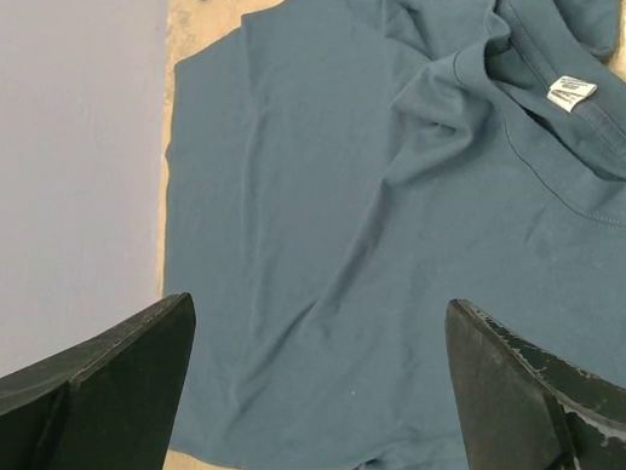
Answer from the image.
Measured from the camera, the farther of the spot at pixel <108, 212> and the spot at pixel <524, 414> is the spot at pixel <108, 212>.
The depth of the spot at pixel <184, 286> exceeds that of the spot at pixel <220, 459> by 9.6 centimeters.
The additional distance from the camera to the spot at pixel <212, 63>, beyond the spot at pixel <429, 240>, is 25.8 centimeters.
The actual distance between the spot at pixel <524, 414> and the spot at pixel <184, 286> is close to 59.9 centimeters.
